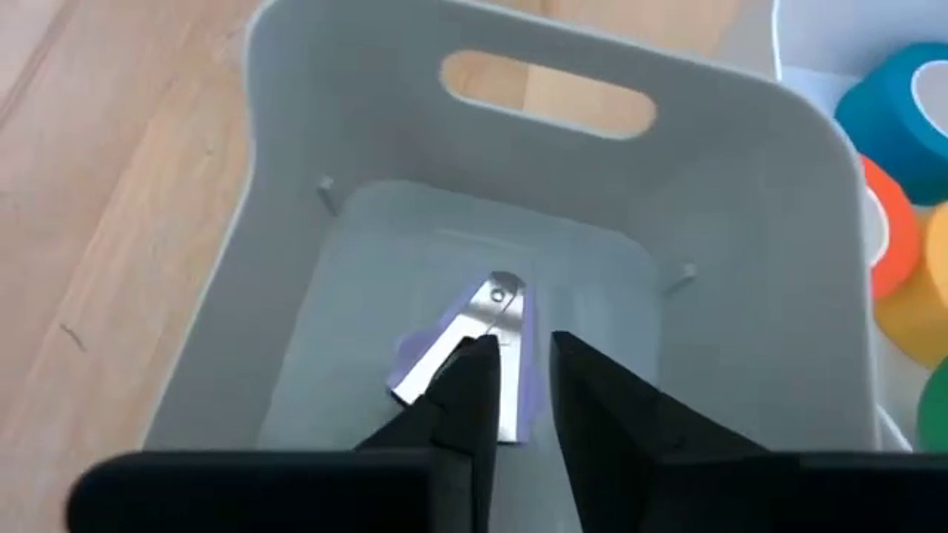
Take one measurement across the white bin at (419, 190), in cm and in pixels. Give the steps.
Actual span: about 14.0 cm
Edges: (235, 224), (860, 225)
Span in pixels = sqrt((860 - 235)^2 + (225 - 224)^2) = 625 px
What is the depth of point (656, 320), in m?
0.172
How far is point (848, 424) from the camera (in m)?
0.091
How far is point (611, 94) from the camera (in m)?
0.205
